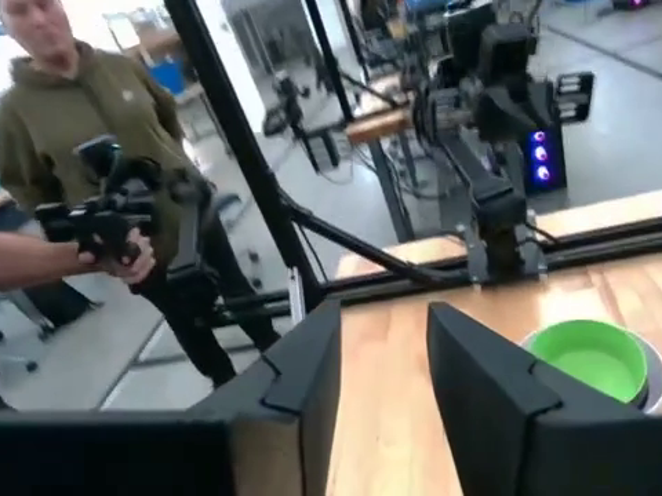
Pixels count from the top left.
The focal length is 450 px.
measured depth of the point at (28,403): 2.55 m
depth to the point at (585,171): 2.55 m
depth at the point at (104,117): 1.35 m
viewer distance to the point at (459,423): 0.08 m
the point at (135,97) or the point at (113,354) nearer camera: the point at (135,97)
